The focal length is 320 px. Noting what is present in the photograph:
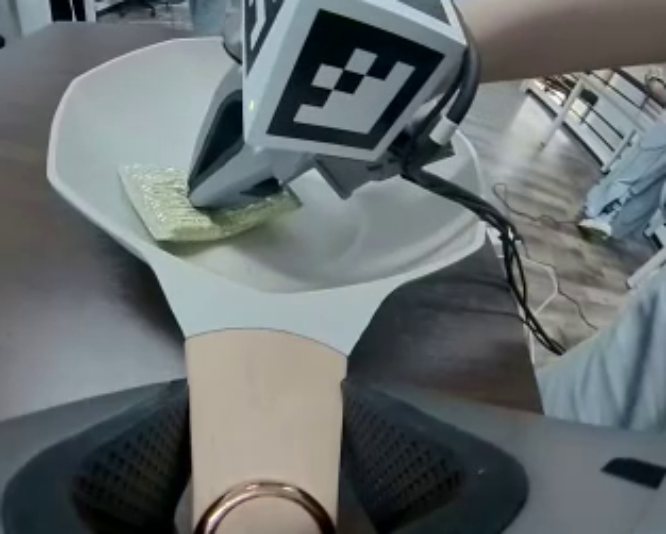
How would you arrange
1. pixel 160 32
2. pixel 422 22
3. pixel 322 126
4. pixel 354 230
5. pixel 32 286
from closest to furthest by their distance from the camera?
pixel 422 22 → pixel 322 126 → pixel 32 286 → pixel 354 230 → pixel 160 32

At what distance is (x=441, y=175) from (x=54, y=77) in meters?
0.532

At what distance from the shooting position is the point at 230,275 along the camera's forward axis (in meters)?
0.225

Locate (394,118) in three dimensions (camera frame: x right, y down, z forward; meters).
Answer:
(0.026, -0.057, 0.120)

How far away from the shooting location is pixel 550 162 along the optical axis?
2.919 m

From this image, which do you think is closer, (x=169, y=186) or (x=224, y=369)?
(x=224, y=369)

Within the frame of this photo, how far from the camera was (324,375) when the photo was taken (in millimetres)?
99

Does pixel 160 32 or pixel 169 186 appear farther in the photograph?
pixel 160 32

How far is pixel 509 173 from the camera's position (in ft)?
8.024

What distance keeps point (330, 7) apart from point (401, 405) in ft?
0.351

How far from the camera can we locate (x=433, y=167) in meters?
0.252

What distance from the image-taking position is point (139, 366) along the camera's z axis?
170 millimetres

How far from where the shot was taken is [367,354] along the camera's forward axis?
0.224 metres

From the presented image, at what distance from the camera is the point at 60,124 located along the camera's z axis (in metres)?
0.138

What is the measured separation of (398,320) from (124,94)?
29.0 cm

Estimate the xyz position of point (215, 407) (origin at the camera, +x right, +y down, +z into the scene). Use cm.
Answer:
(-3.1, 4.0, 8.4)

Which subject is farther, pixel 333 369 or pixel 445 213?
pixel 445 213

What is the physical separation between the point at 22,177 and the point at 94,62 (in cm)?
29.8

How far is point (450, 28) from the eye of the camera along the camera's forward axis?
3.58 inches

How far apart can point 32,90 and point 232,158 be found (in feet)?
1.326

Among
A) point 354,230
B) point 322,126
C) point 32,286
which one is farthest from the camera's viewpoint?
point 354,230

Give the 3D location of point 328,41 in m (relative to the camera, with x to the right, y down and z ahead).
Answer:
(0.001, -0.065, 0.081)

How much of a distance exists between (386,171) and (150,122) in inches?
8.68
